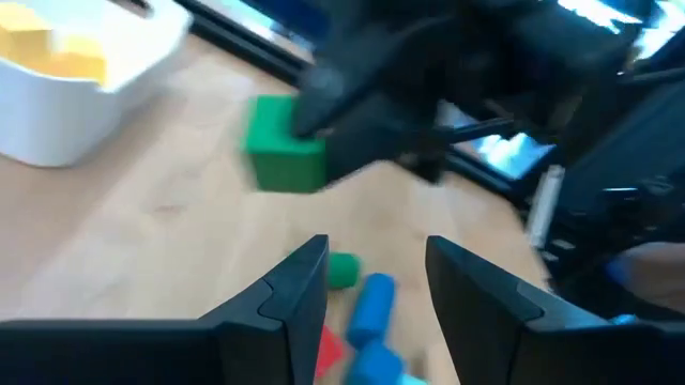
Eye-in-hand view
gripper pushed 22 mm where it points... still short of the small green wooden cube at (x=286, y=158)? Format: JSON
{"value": true}
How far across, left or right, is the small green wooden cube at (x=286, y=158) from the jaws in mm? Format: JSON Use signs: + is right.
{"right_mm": -33}
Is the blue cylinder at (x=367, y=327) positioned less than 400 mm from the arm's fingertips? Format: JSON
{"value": true}
